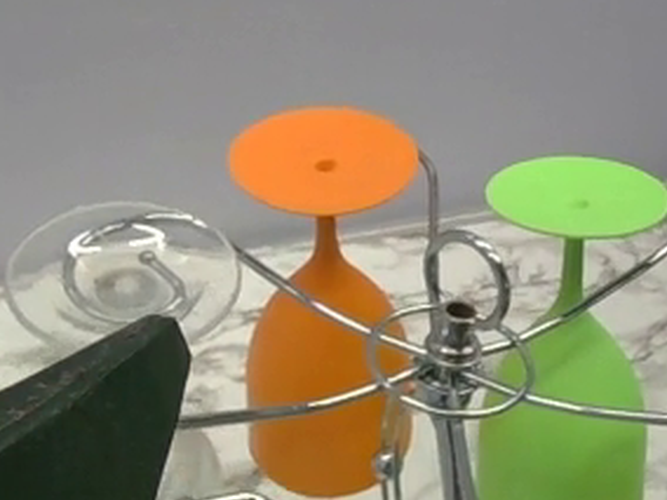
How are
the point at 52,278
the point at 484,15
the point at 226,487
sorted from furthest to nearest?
the point at 484,15, the point at 226,487, the point at 52,278

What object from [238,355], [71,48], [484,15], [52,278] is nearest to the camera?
[52,278]

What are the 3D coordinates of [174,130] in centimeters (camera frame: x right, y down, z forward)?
(-12.7, -9.9, 78.8)

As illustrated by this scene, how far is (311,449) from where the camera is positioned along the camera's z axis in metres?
0.458

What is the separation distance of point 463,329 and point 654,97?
0.782 meters

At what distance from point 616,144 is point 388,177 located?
0.709 meters

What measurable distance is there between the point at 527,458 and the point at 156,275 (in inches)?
7.73

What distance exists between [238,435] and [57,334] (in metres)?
0.417

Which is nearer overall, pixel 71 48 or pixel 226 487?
pixel 226 487

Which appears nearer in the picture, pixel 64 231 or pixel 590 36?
pixel 64 231

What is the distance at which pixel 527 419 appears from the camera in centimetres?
40.8

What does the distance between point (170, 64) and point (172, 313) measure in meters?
0.480

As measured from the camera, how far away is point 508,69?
0.878 metres

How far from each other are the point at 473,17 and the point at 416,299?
26.3 centimetres

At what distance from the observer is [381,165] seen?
37.3 centimetres

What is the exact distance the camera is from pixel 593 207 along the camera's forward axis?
1.175 feet

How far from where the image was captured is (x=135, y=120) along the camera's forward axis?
0.770 meters

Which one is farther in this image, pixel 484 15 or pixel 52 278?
pixel 484 15

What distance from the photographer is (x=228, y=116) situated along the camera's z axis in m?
0.797

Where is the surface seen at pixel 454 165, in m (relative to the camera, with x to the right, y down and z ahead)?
(0.123, -0.086, 0.929)

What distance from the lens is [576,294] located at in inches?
15.18

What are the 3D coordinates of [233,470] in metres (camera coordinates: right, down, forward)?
(-0.068, 0.155, 0.674)

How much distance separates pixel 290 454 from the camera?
0.464 metres
